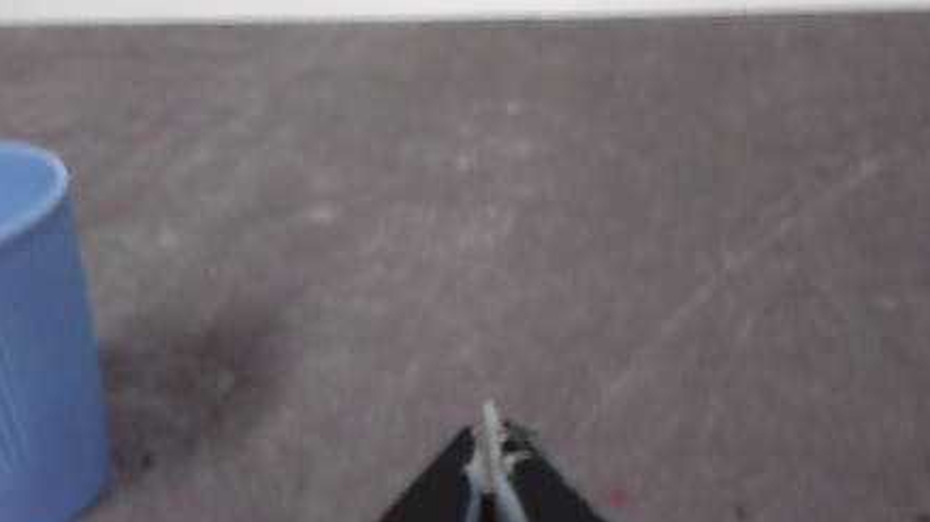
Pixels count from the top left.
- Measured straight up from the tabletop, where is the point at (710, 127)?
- 0 cm.
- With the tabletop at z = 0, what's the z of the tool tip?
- 13 cm.
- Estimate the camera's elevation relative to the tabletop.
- 22 cm.
